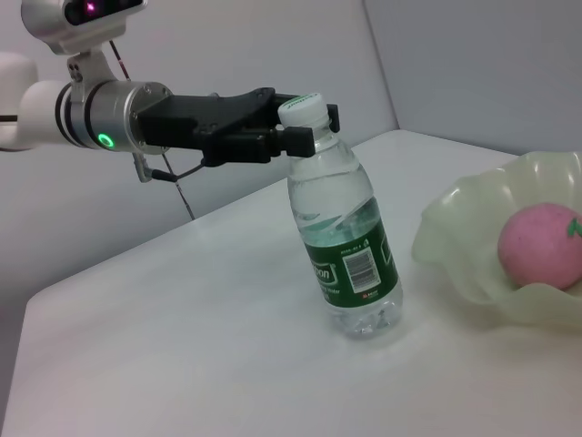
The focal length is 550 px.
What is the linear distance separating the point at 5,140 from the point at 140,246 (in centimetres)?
34.1

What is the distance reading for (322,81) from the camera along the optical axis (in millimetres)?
827

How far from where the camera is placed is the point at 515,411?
325mm

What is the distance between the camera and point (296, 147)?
1.154 ft

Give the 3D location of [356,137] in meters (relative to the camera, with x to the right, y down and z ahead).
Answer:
(0.093, -0.129, 0.867)

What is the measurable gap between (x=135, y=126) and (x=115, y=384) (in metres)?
0.236

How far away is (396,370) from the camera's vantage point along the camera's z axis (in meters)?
0.388

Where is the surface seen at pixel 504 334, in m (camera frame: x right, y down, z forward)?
(0.144, 0.080, 0.385)

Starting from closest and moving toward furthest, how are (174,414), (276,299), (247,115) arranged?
(247,115)
(174,414)
(276,299)

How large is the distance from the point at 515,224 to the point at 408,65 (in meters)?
0.428

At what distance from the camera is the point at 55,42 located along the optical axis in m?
0.381

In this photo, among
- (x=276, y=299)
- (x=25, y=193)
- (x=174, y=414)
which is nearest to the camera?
(x=174, y=414)

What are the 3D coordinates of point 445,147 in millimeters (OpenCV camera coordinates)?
(196, -95, 733)

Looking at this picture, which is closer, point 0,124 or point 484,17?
point 0,124

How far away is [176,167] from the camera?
2.661 ft

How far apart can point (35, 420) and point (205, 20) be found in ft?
1.761

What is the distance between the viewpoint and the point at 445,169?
2.196 feet

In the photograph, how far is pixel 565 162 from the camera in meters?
0.480

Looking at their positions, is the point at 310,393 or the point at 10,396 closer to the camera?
the point at 310,393

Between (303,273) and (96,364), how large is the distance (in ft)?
0.712

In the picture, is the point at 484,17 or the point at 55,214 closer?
the point at 484,17

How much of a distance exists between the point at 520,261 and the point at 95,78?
1.106 feet

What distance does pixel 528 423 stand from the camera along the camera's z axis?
315 millimetres
